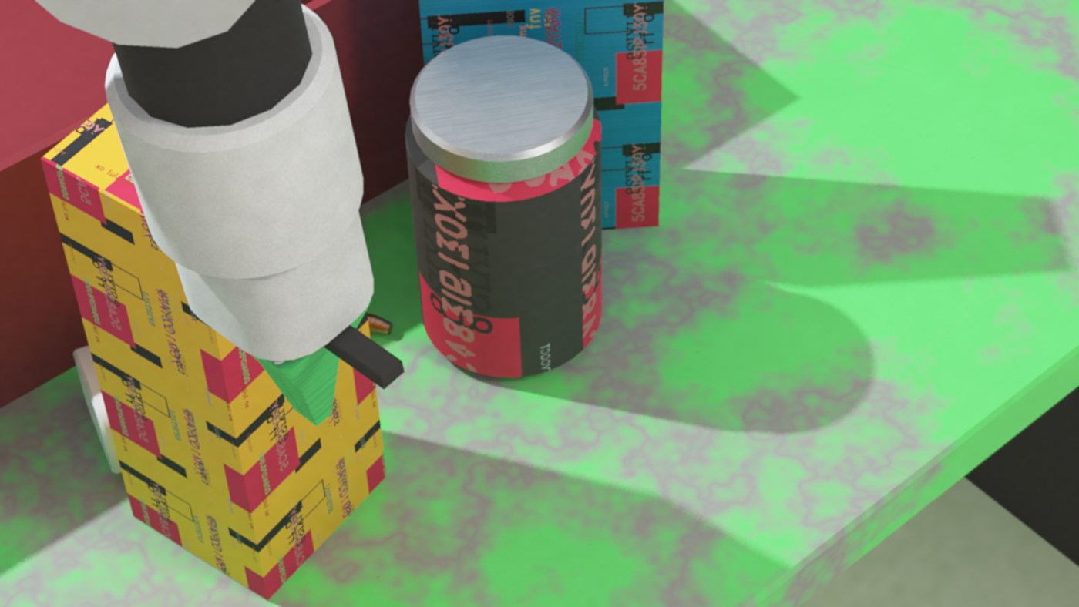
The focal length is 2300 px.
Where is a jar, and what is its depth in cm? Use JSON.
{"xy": [506, 205], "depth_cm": 86.7}
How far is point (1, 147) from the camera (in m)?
1.044
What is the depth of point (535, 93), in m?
0.875
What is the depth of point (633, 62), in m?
0.932
